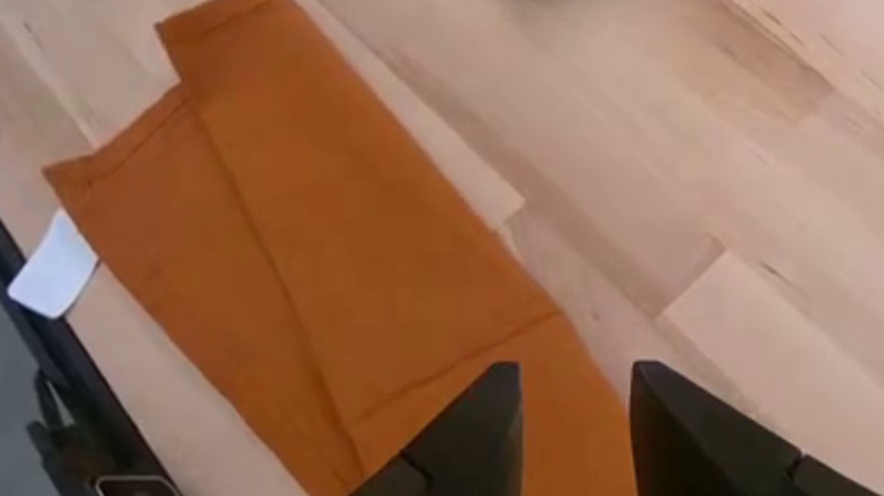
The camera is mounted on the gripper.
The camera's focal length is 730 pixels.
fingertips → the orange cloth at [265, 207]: 10.8 inches
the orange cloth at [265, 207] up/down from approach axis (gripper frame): 1.6 inches down
